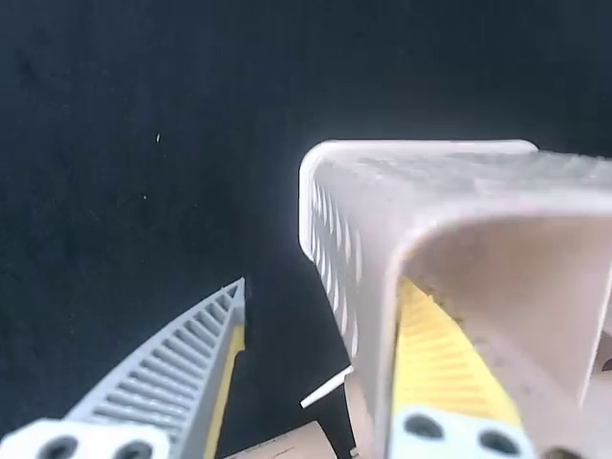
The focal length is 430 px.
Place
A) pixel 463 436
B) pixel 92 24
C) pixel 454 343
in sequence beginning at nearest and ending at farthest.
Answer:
pixel 463 436, pixel 454 343, pixel 92 24

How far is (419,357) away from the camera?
0.094 m

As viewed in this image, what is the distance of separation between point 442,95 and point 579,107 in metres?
0.090

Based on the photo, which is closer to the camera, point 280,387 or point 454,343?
point 454,343

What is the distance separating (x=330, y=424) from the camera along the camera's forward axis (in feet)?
0.844

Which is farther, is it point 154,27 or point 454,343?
point 154,27

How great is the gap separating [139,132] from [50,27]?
0.074 m

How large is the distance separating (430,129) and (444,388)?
0.195 metres

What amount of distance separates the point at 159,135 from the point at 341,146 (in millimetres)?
102

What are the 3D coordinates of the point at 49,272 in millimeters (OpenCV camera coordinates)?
(-134, 27, 238)

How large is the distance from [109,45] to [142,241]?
107 millimetres

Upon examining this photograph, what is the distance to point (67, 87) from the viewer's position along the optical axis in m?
0.234

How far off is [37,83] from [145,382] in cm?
21.0

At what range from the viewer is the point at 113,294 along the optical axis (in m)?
0.242

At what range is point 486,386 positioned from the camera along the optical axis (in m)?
0.087

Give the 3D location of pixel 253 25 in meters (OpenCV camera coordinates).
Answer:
(-0.023, -0.109, 0.241)

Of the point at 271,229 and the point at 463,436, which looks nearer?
the point at 463,436

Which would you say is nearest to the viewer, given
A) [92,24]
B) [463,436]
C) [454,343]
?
[463,436]

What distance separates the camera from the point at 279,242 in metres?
0.248

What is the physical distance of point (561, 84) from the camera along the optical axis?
0.871ft

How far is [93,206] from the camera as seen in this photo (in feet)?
0.782

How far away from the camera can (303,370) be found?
254 millimetres

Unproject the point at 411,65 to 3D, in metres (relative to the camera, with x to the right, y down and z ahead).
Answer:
(0.067, -0.090, 0.249)
